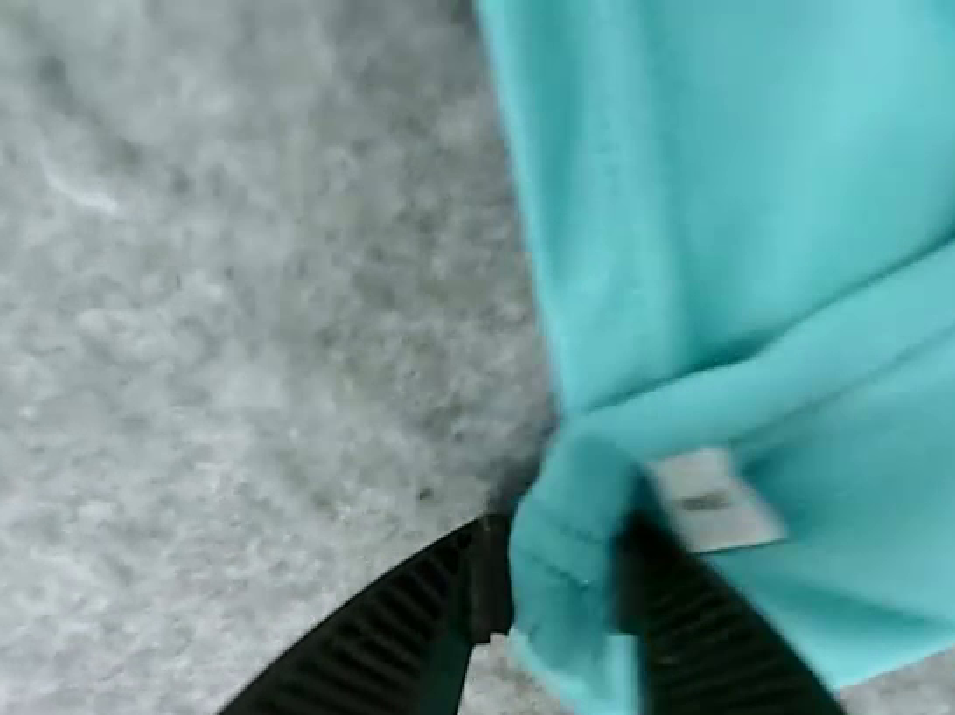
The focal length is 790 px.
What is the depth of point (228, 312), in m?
0.10
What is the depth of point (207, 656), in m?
0.13
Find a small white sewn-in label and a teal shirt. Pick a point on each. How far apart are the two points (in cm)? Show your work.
Small white sewn-in label: at (717, 514), depth ≈ 10.8 cm
Teal shirt: at (822, 222), depth ≈ 9.0 cm
Difference in the image plane ≈ 3.6 cm
Depth difference = 10.8 - 9.0 = 1.8 cm
Straight-line distance = √(difference in the image plane² + depth difference²) = √(3.6² + 1.8²) = 4.0 cm
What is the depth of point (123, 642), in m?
0.12
